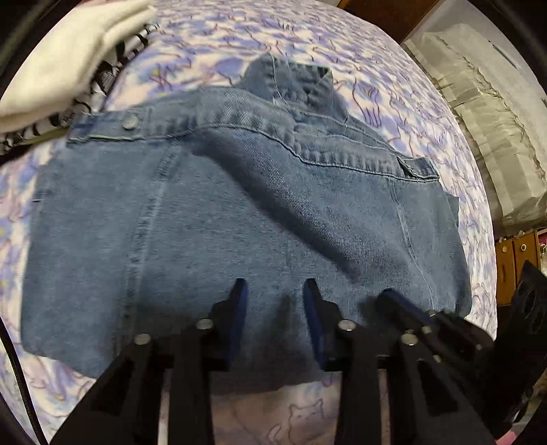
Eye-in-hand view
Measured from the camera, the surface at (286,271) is 172 mm away.
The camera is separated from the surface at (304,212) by 175 mm.
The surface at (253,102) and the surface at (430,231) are 286 mm apart.
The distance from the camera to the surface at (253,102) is 151 mm.
